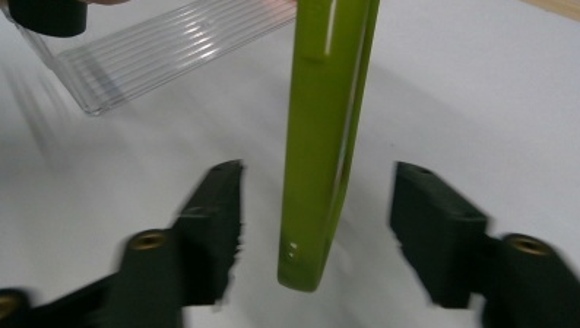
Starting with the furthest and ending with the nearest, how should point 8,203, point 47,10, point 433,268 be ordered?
point 8,203, point 47,10, point 433,268

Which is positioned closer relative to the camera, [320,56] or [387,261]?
[320,56]

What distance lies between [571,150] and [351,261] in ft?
0.535

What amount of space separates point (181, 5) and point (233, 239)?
0.315 metres

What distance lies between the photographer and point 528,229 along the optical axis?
17.0 centimetres

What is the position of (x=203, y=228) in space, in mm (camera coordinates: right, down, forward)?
(-18, 14, 67)

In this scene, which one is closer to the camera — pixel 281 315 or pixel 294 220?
pixel 294 220

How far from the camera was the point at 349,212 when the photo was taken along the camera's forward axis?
0.179 metres

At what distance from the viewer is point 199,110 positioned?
23.1cm

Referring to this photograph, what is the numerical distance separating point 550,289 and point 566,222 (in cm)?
15.7

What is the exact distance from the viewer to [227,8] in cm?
31.5

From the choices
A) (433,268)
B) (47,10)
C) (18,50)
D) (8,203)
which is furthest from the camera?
(18,50)

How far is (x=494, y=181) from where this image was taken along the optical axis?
189 millimetres

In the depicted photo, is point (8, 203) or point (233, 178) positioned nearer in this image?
point (233, 178)

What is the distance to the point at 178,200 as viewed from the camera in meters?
0.186

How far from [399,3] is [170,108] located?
0.808 ft

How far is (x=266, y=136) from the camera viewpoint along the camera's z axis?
0.214 m

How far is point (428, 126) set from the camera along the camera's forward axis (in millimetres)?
216

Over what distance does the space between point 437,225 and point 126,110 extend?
0.747 feet

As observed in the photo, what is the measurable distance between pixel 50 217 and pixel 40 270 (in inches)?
1.24

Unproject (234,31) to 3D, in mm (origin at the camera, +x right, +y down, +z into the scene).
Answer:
(-51, -123, 290)

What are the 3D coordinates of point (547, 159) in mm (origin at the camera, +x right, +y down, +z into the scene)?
(160, -3, 198)

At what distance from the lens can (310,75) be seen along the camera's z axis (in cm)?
6.1
